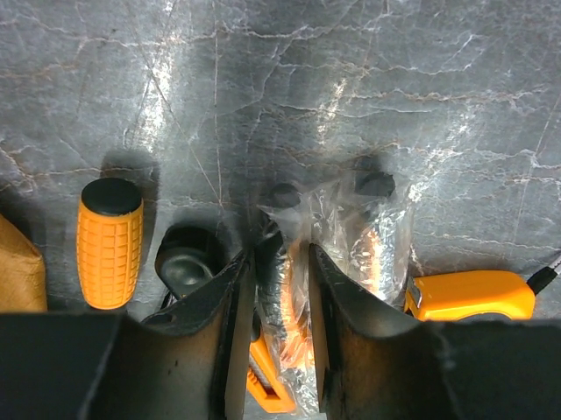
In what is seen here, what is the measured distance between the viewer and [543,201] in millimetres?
149

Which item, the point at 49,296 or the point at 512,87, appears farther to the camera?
the point at 49,296

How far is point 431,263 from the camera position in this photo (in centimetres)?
16.6

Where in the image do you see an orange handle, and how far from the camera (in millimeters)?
[110, 246], 115 millimeters

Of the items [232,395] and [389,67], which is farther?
[389,67]

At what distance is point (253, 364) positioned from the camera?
185 millimetres

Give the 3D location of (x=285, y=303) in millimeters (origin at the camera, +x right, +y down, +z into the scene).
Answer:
(0, 40, 149)

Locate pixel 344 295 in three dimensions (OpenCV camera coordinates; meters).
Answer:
(0.016, 0.023, 0.092)

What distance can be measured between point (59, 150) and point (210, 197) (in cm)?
5.4

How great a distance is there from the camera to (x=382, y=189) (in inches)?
5.11

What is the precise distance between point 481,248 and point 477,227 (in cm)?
1.5

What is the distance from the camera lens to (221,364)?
7.3cm

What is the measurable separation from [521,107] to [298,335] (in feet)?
0.429

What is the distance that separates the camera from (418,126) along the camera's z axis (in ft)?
0.404

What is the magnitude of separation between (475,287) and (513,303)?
0.059ft

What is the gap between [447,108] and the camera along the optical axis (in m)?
0.120

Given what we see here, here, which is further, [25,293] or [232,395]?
[25,293]

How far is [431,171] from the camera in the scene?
135 millimetres

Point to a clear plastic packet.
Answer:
(342, 237)
